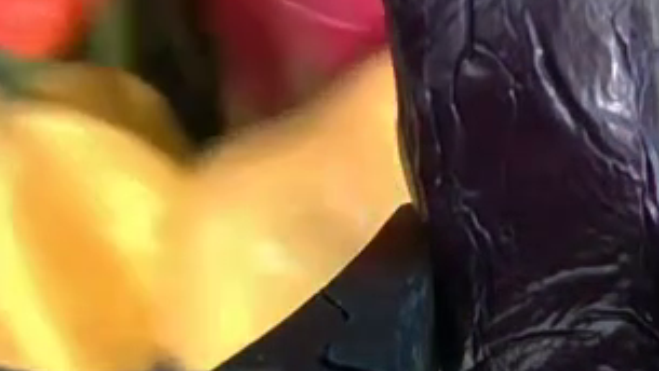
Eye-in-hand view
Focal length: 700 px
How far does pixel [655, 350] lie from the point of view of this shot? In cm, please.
8.0
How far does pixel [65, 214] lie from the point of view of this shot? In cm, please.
16.7
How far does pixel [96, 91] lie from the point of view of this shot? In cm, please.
17.3
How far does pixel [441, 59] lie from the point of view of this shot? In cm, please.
7.9
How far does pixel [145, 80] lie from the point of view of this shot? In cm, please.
19.4
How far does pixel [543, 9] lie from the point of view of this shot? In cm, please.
7.4
